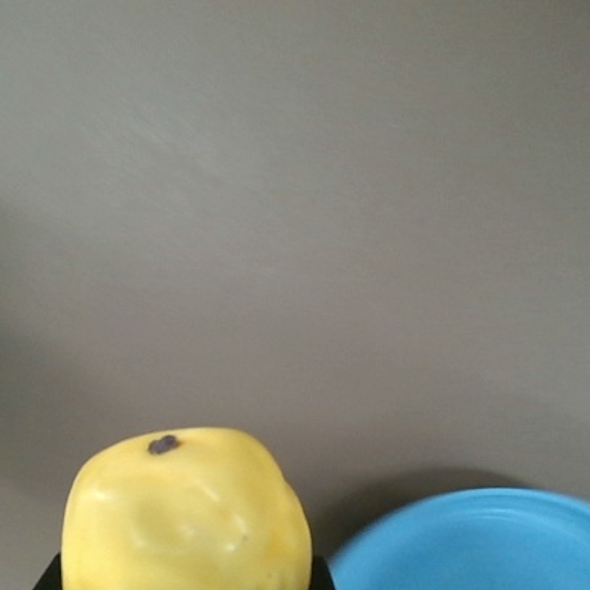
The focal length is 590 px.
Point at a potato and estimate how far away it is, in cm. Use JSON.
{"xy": [185, 581], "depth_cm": 11.5}
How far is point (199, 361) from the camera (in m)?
0.32
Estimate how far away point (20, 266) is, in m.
0.33
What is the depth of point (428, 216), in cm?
29.8
